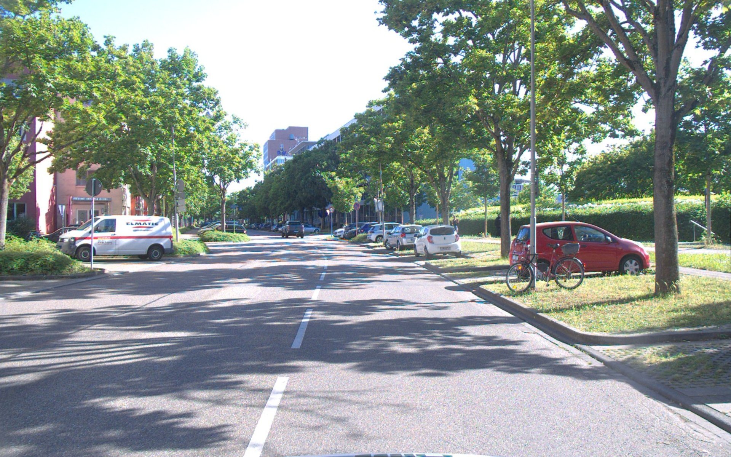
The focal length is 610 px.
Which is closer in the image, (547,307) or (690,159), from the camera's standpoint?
(547,307)

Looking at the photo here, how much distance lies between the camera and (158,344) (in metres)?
8.17

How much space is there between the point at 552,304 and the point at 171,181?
27357mm

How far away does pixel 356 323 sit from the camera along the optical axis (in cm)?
967

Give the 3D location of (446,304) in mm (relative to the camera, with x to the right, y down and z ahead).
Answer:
(1470, 1494, 12149)

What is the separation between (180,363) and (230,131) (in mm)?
51155

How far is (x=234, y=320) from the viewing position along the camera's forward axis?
10.1 meters

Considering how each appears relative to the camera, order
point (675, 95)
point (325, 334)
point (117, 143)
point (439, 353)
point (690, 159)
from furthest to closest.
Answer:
point (117, 143) > point (690, 159) > point (675, 95) > point (325, 334) > point (439, 353)

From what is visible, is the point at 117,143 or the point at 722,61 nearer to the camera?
the point at 722,61

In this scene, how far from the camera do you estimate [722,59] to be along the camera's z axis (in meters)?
11.0

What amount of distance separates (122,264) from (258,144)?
1218 inches

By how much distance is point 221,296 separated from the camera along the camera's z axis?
45.0 ft

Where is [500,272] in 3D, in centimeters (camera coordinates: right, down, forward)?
(401, 141, 1920)

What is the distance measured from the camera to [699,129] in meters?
22.3

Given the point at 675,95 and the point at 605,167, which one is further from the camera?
the point at 605,167

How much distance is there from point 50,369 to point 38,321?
4.28 m

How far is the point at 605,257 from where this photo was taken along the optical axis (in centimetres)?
1577

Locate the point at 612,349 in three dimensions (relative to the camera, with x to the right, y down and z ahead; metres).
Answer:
(3.01, 1.49, 7.69)

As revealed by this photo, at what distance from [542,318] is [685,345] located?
105 inches

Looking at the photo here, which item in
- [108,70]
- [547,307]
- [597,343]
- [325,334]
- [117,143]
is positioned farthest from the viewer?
[117,143]

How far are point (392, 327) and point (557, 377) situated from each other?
3.41m

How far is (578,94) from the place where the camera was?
1894 cm

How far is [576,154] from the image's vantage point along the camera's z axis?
103 ft
